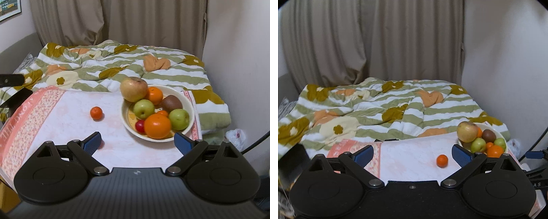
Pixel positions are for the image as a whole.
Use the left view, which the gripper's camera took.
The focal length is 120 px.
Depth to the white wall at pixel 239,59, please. Around 57.2 centimeters.
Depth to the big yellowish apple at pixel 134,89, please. Around 31.3 centimeters.
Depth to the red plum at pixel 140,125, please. Around 29.8 centimeters.
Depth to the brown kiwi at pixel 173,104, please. Around 33.3 centimeters.
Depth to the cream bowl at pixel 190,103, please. Around 34.4 centimeters.
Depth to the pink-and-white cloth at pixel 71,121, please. Around 34.2 centimeters.
